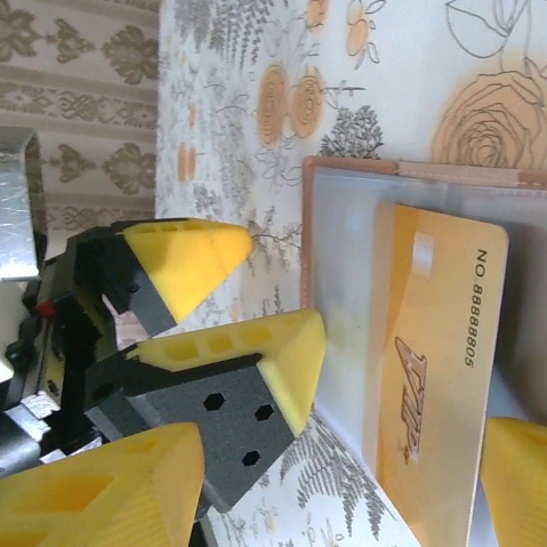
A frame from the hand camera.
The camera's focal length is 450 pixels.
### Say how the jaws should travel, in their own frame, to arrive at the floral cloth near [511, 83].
right by 0.040 m / up by 0.068 m / forward by 0.043 m

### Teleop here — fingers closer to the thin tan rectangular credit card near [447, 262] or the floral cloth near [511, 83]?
the thin tan rectangular credit card

